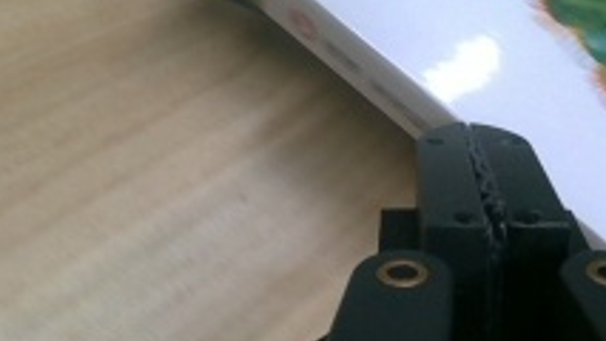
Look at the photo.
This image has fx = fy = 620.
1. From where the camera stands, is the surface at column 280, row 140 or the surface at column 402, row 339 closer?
surface at column 402, row 339
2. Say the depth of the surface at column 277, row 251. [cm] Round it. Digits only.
14
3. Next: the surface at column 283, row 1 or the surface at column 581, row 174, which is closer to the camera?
surface at column 581, row 174
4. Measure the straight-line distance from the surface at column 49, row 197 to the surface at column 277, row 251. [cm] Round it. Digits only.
5
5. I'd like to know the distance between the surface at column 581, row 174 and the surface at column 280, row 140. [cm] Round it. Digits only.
8
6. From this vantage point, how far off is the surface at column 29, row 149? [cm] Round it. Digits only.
15
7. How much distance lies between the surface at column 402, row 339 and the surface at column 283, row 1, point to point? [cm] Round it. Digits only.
9
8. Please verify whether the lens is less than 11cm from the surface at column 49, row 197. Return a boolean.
false
